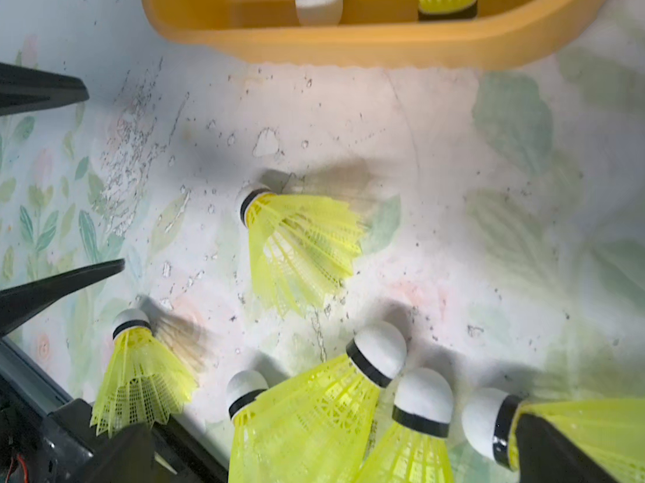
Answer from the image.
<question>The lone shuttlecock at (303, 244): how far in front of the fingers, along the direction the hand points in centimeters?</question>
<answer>approx. 13.1 cm</answer>
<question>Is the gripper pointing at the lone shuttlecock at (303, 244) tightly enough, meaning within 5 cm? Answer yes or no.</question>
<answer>yes</answer>
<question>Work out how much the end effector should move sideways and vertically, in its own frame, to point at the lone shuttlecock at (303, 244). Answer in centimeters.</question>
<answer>1.2 cm left and 2.8 cm down</answer>
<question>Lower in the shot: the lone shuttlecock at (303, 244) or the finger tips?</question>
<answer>the finger tips</answer>
